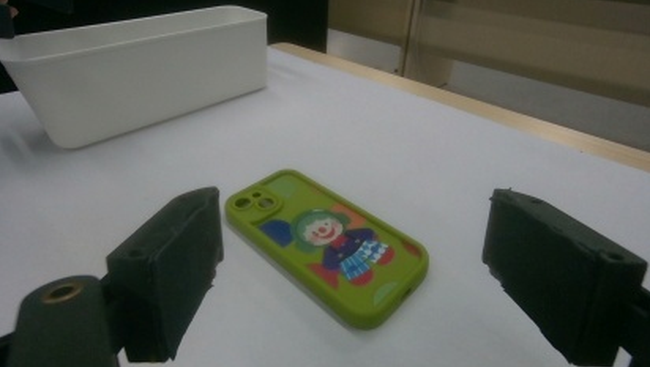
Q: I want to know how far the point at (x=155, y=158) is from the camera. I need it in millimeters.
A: 344 mm or so.
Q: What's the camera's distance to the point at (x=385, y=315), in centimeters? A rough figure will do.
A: It's 20 cm away.
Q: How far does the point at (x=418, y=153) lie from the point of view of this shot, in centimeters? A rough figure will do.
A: Its depth is about 36 cm.
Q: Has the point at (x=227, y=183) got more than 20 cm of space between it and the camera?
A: yep
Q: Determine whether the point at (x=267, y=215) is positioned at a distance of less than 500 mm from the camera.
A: yep
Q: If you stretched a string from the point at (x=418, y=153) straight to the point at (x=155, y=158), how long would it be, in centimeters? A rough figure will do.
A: They're about 27 cm apart.
